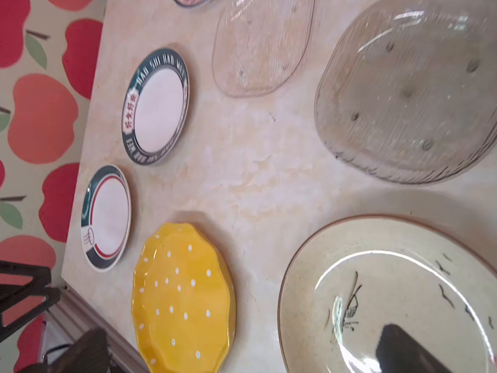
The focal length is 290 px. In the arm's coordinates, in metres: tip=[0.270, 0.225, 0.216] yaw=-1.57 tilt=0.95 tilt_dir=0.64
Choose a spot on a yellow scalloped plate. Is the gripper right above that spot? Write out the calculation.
Yellow scalloped plate: at (182, 281)
Going straight down, the gripper lands at: (386, 288)
Error right in the picture ≈ -0.252 m
Error up in the picture ≈ -0.005 m (measured in the arm's xy plane; from this camera angle, the point appears above the landing spot)
Picture right, in the arm's axes = (cos(yaw), sin(yaw)) = (cos(-1.57), sin(-1.57)) = (0.001, -1.000)
Picture up, in the arm's axes = (-sin(yaw), cos(yaw)) = (1.000, 0.001)
Move = error right * picture right + error up * picture up = -0.252 * (0.001, -1.000) + (-0.005) * (1.000, 0.001) = (-0.005, 0.252) m
Target = tip + move = (0.270, 0.225) + (-0.005, 0.252) = (0.265, 0.477) m
Distance to move = sqrt((-0.005)^2 + 0.252^2) = 0.252 m
Lined up (within 0.02 m)? 0.252 >= 0.02, so no
